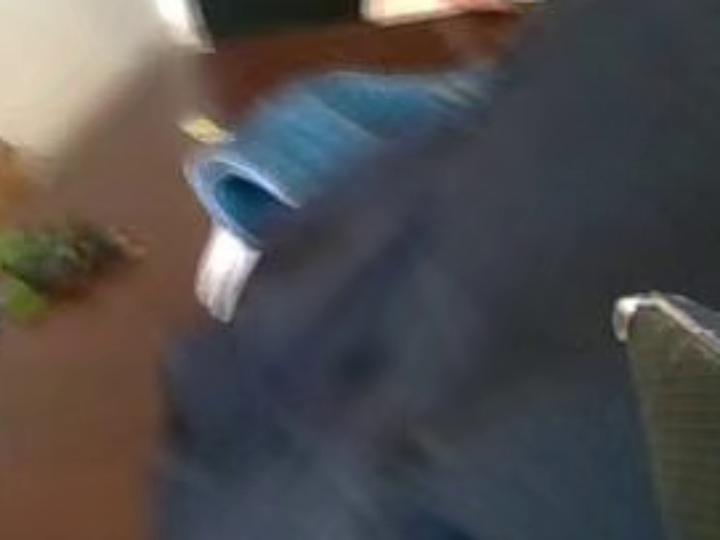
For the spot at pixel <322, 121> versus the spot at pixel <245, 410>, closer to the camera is the spot at pixel <245, 410>.
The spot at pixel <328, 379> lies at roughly 11.4 inches from the camera.
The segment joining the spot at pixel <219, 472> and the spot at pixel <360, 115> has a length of 5.6 inches.
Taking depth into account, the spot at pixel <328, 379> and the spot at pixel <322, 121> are 5.2 inches apart.
